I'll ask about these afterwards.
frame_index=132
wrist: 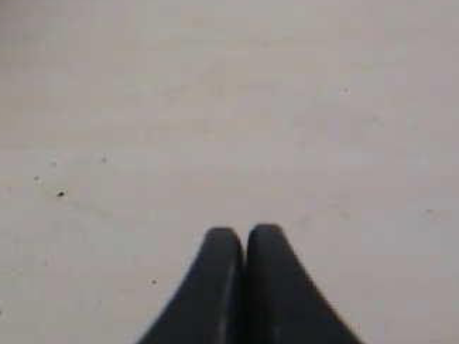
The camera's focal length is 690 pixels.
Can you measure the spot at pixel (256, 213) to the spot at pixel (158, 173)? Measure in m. 0.063 meters
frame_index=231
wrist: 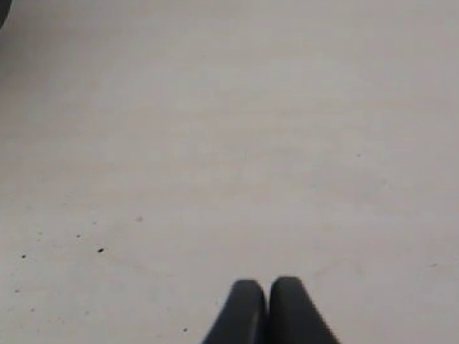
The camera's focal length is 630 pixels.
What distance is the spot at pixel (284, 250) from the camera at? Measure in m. 0.360 meters
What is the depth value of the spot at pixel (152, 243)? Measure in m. 0.381 meters
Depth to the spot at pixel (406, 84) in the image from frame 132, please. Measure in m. 0.415 meters
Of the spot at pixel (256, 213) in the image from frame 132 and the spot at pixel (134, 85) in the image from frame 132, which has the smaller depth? the spot at pixel (256, 213) in the image from frame 132
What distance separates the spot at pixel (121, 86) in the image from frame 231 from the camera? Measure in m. 0.535 meters
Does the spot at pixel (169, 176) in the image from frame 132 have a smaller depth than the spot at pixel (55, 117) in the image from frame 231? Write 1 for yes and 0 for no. 1
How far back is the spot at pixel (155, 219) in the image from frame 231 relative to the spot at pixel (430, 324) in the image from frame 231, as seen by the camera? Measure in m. 0.090 meters
